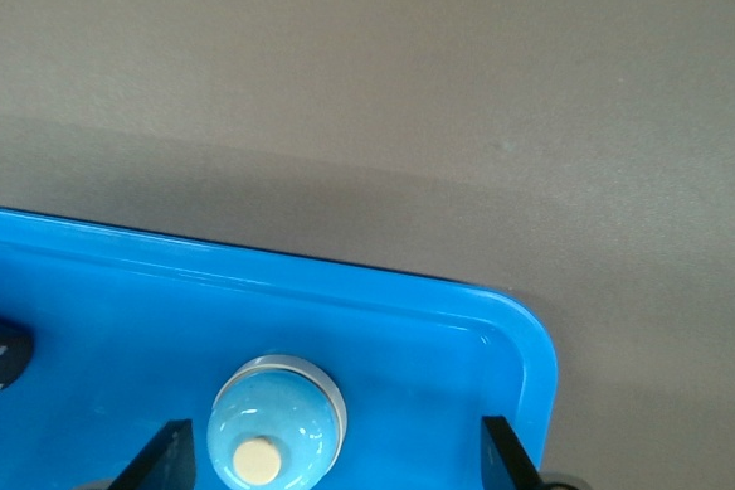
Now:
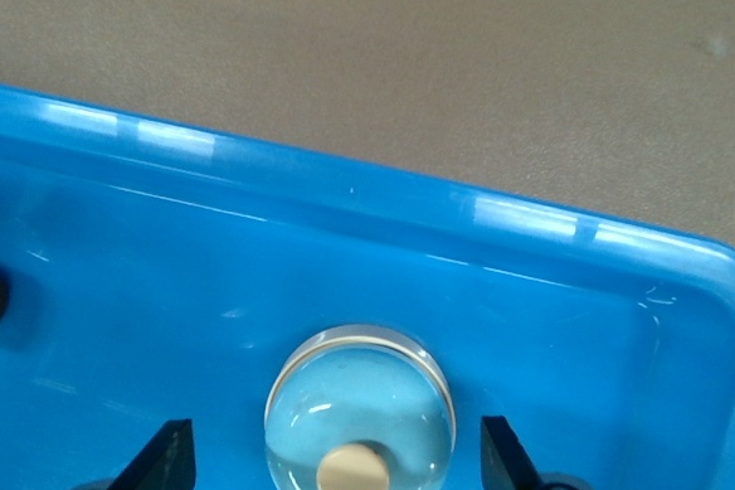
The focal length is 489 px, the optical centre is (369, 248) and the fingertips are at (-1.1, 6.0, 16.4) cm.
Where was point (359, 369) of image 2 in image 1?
[263, 388]
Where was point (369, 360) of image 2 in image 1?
[271, 381]
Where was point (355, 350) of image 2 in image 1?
[265, 374]
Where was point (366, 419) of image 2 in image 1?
[266, 421]
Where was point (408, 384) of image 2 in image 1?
[296, 396]
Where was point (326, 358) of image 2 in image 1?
[245, 380]
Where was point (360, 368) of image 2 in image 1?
[264, 387]
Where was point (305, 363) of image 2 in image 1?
[235, 383]
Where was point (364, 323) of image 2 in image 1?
[280, 353]
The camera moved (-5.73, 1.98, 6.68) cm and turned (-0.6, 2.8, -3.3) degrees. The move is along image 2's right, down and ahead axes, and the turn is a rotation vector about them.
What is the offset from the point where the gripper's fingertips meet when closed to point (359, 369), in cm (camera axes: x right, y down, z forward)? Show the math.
In image 1: (263, 388)
Lens distortion: small
Without the rotation = (263, 388) rotated by (0.6, -2.8, 3.3) degrees = (230, 377)
Shift in x = 230 - 359 = -129 px
Pixels from centre = 230 - 369 = -139 px
Depth = (focal length * move right - pixels from centre * move ahead) / shift = (489 * (-5.73) - (-139) * 6.68) / (-129) = (-2801.97 - (-928.52)) / (-129) = -1873.45 / (-129) = 14.5 cm
Right of the camera = (x - centre x) * depth / focal length = (359 - 369) * 14.5 / 489 = -0.3 cm
Down from the camera = (y - centre y) * depth / focal length = (369 - 248) * 14.5 / 489 = 3.6 cm
From the fingertips = (right, down, depth) - fingertips = (-0.3, 3.6, 14.5) - (-1.1, 6.0, 16.4) = (0.8, -2.4, -1.9) cm
If I closed now, would that point be between the fingertips? no
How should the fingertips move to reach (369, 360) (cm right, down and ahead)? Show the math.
In image 1: (271, 381)
Lens distortion: small
Without the rotation = (271, 381) rotated by (0.6, -2.8, 3.3) degrees = (239, 370)
Shift in x = 239 - 369 = -130 px
Pixels from centre = 239 - 369 = -130 px
Depth = (focal length * move right - pixels from centre * move ahead) / shift = (489 * (-5.73) - (-130) * 6.68) / (-130) = (-2801.97 - (-868.4)) / (-130) = -1933.57 / (-130) = 14.9 cm
Right of the camera = (x - centre x) * depth / focal length = (369 - 369) * 14.9 / 489 = 0.0 cm
Down from the camera = (y - centre y) * depth / focal length = (360 - 248) * 14.9 / 489 = 3.4 cm
From the fingertips = (right, down, depth) - fingertips = (0.0, 3.4, 14.9) - (-1.1, 6.0, 16.4) = (1.1, -2.6, -1.5) cm
If I closed now, would that point be between the fingertips? no
